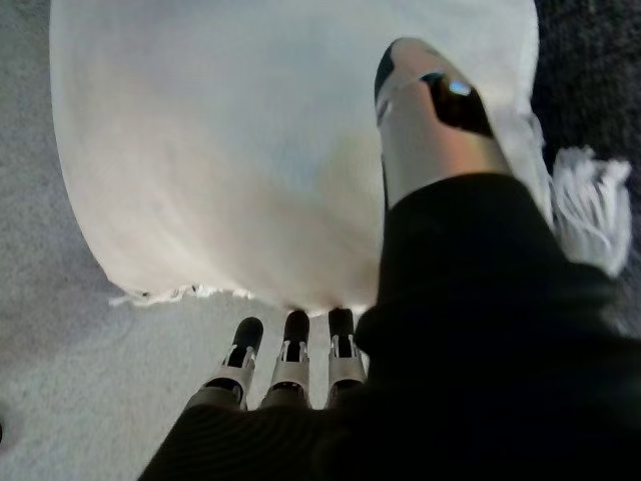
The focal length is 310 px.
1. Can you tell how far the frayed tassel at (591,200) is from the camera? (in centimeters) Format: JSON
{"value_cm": 10.0}
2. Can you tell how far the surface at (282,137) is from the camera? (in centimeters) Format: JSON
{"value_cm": 9.6}
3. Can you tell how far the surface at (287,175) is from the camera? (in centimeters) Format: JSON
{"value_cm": 9.9}
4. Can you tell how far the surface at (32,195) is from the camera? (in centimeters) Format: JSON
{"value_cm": 29.5}
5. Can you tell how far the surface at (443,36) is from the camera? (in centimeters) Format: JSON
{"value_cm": 8.9}
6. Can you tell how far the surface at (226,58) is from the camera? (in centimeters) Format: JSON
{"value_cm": 9.7}
